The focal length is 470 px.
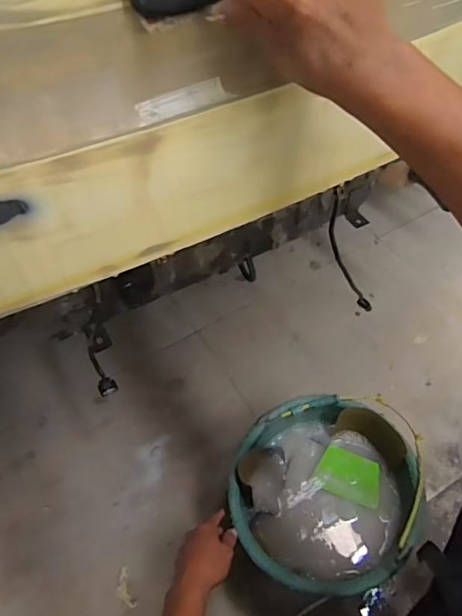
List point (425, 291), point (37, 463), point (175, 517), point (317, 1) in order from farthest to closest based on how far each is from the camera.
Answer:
point (425, 291) > point (37, 463) > point (175, 517) > point (317, 1)

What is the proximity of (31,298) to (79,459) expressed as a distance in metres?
0.706

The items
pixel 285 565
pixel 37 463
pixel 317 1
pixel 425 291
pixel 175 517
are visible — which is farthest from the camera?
pixel 425 291

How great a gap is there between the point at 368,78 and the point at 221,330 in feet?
3.016

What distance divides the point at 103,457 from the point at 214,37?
89.4 cm

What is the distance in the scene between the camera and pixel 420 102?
0.300 meters

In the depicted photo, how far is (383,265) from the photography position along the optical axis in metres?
1.282

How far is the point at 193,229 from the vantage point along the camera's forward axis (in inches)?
18.01

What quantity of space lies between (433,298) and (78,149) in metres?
1.004

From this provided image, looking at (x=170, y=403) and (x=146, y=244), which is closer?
(x=146, y=244)

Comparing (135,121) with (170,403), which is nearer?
(135,121)

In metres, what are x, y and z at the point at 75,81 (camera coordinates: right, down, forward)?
(-0.105, -0.153, 0.315)

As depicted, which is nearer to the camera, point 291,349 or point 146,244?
point 146,244

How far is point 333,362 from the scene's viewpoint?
1.094m

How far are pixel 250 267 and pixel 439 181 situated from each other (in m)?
0.518

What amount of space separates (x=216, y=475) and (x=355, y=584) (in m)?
0.347

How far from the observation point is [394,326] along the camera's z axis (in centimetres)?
113.1

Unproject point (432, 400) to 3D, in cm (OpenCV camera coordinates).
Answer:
(45.5, 20.8, 105.8)

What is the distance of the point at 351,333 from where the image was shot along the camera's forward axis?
114.1 centimetres

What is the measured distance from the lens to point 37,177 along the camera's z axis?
340mm

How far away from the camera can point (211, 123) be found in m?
0.378

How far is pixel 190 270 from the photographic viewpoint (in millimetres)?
753

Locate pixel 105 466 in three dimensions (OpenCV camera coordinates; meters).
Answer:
(-0.267, 0.337, 0.999)
